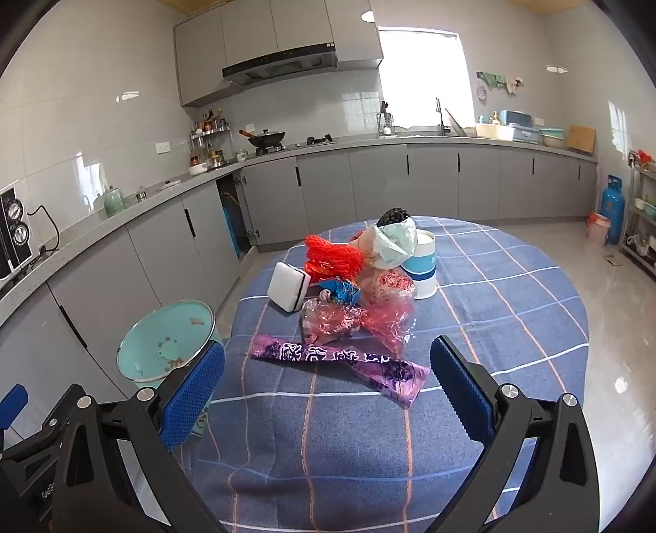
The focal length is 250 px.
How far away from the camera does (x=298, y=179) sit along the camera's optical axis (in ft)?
5.934

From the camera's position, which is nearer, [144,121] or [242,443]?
[242,443]

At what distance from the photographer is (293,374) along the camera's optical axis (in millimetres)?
260

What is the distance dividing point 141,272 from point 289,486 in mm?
919

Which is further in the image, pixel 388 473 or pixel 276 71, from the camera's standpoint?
pixel 276 71

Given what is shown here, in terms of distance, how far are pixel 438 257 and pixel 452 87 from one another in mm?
2433

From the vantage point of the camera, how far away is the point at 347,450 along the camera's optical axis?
0.577 ft

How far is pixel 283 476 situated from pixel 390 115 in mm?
2500

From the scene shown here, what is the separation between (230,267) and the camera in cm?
154.9

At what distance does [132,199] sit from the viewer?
3.837 feet

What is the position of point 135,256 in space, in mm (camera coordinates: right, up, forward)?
(-700, 48, 746)

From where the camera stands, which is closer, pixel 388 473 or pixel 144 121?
pixel 388 473

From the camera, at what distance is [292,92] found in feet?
6.292

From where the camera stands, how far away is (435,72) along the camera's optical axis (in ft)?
5.636

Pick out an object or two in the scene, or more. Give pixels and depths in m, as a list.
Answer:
- blue checked tablecloth (513, 287): 0.324 m
- pale crumpled plastic bag (396, 242): 0.286 m
- white sponge block (288, 287): 0.360 m
- small blue foil wrapper (340, 292): 0.300 m
- flat purple wrapper (334, 355): 0.247 m

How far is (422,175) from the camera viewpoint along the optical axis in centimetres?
173.3

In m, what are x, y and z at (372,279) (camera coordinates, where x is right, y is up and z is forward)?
(0.060, -0.012, 0.315)

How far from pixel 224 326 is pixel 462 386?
1.405 metres
